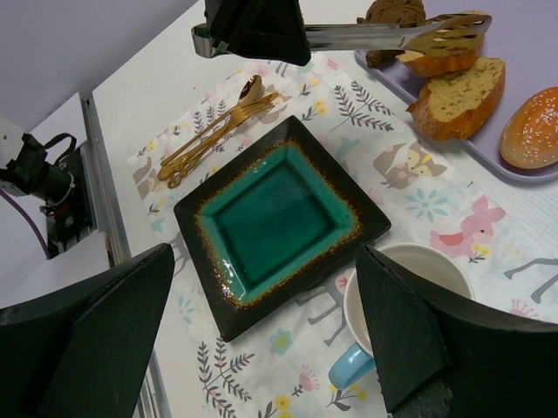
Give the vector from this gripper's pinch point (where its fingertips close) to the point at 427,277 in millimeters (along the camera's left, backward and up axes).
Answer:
(-111, -90, -28)

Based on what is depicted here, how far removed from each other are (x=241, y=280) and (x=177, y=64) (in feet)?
1.579

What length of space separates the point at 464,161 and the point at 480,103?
5.7 centimetres

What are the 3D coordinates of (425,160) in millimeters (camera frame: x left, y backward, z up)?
(-157, -363, 57)

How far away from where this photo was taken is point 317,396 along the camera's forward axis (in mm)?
314

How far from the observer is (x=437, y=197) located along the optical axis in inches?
13.49

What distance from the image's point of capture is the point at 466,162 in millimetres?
345

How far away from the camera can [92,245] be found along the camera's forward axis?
21.21 inches

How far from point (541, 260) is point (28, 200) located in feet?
2.721

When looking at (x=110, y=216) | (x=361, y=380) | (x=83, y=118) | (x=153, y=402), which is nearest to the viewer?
(x=361, y=380)

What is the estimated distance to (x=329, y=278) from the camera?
0.349m

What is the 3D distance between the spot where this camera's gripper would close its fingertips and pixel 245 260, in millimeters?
253

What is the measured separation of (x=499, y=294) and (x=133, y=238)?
0.462 metres

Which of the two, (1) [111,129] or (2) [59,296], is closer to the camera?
(2) [59,296]

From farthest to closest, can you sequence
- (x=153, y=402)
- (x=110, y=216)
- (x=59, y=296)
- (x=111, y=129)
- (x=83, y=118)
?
(x=83, y=118)
(x=111, y=129)
(x=110, y=216)
(x=153, y=402)
(x=59, y=296)

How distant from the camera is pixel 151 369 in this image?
15.90 inches

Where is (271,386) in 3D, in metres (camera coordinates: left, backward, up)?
(0.008, -0.335, -0.170)

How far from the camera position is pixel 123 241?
518 mm

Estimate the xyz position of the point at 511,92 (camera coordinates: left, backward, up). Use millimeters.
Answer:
(-243, -353, 127)

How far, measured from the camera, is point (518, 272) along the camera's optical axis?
288 millimetres

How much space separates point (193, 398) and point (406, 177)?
33.1 cm

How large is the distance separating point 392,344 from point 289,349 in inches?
9.92

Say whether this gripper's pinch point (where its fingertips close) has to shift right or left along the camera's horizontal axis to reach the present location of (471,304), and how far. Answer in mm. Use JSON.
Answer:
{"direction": "right", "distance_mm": 56}

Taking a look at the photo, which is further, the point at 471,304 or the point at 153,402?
the point at 153,402

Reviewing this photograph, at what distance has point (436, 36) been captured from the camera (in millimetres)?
308

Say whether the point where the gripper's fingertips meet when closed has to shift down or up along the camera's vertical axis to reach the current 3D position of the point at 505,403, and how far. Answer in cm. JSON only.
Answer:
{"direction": "down", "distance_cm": 1.9}
